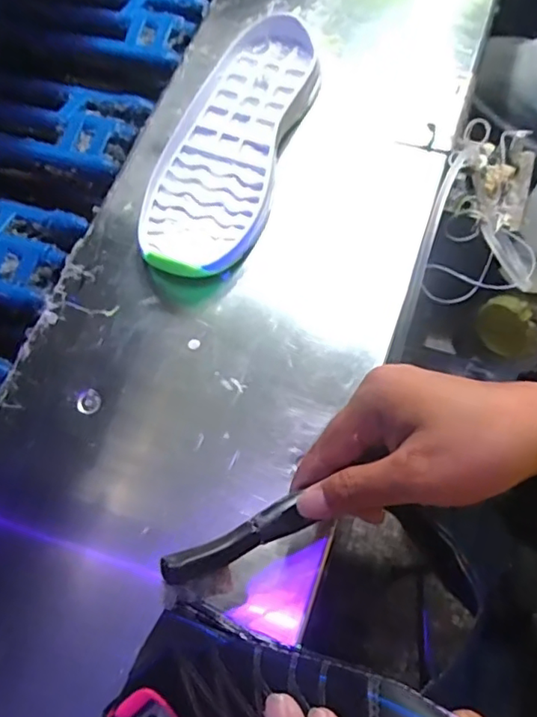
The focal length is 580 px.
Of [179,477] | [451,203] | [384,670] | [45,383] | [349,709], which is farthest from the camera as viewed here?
[384,670]

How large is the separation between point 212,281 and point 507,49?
1.755ft

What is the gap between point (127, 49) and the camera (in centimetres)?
59.8

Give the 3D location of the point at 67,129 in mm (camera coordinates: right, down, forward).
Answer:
(-174, -195, 548)

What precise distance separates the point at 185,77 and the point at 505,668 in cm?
52.3

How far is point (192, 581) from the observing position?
0.884 feet

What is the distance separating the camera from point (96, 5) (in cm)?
61.9

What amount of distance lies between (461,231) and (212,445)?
0.945 ft

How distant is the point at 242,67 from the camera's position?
1.646 ft

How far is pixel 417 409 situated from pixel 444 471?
32 millimetres

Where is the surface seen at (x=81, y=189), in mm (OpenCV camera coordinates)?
(-159, -140, 530)

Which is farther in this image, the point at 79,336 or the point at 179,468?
the point at 79,336

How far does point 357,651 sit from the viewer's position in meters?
0.91

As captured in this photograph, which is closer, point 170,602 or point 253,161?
point 170,602

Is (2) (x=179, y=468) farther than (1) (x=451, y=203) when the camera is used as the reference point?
No

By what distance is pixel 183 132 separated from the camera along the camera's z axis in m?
0.47

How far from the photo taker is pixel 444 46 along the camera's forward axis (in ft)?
1.70

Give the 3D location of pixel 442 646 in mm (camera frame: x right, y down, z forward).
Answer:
(287, 475, 890)

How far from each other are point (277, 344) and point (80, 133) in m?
0.29

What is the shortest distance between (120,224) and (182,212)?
0.05 meters

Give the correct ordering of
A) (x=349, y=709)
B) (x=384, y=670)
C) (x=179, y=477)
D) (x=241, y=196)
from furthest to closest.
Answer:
(x=384, y=670) → (x=241, y=196) → (x=179, y=477) → (x=349, y=709)

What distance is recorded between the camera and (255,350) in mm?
393

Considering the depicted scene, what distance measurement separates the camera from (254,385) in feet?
1.25
